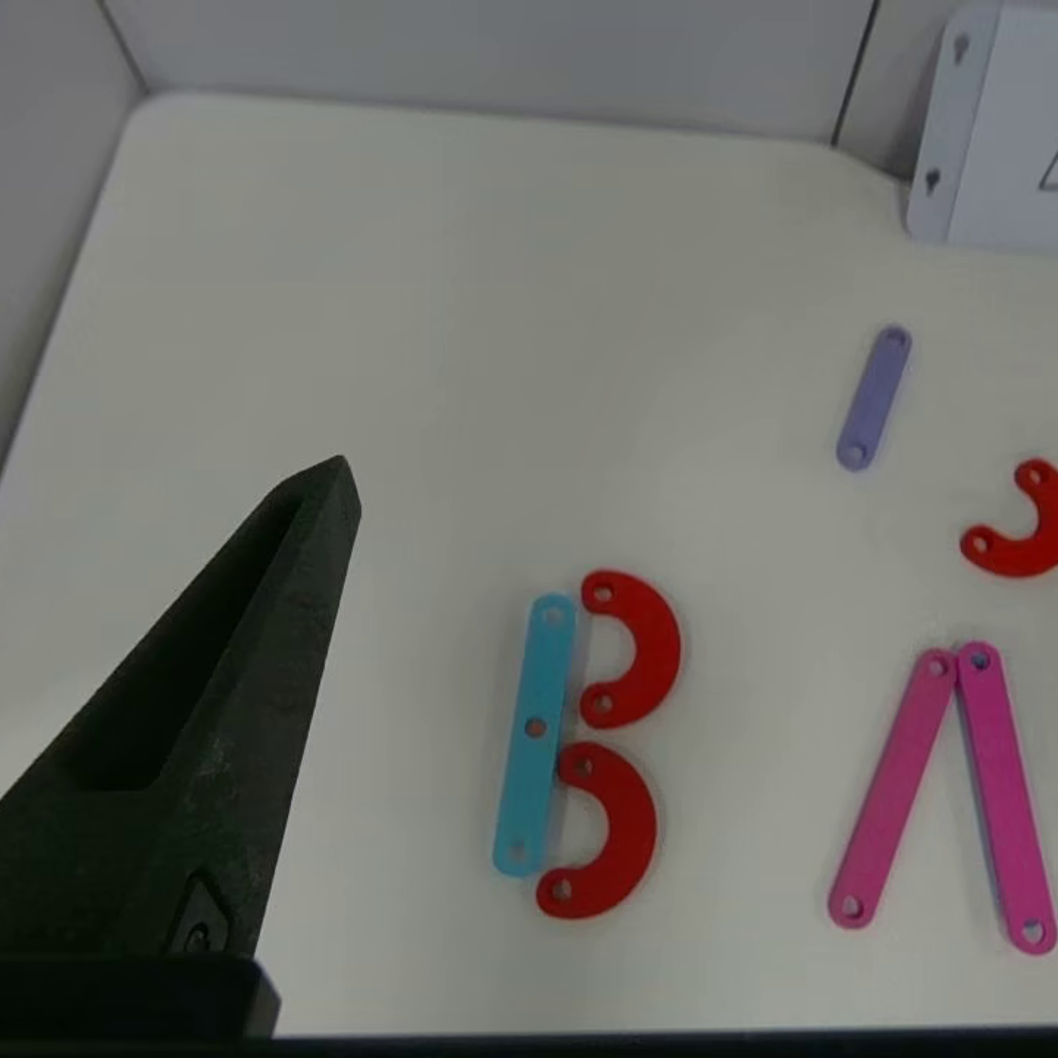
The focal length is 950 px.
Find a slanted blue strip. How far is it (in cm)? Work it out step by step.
Location: (551, 614)
Opposite edges: (514, 876), (555, 594)
Size in pixels = √((555 − 514)² + (876 − 594)²) = 285 px
Real size ≈ 11.9 cm
Distance = focal length × real size ÷ size in pixels = 950 × 11.9 ÷ 285 = 39.7 cm
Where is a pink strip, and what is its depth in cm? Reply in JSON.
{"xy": [982, 670], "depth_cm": 42.8}
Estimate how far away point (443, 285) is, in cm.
50.5
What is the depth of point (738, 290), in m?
0.52
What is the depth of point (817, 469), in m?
0.47
